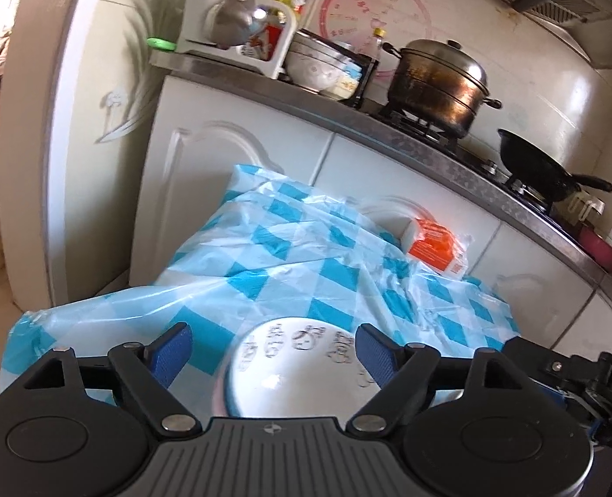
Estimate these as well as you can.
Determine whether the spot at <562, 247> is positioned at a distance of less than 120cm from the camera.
yes
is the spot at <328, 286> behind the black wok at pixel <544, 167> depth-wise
no
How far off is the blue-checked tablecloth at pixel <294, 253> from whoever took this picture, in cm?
40.2cm
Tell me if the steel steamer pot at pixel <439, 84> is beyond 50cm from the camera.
yes
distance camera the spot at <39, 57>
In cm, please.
35.5cm
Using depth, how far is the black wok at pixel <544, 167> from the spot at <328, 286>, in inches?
26.5in
